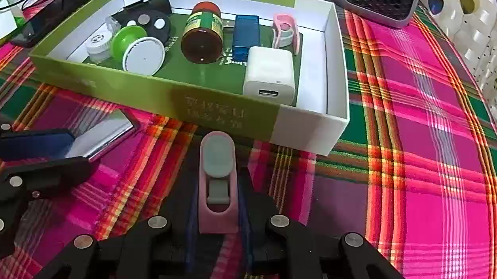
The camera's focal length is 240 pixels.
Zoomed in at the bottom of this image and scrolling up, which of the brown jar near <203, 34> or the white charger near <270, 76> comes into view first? the white charger
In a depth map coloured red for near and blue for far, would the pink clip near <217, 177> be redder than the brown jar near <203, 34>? yes
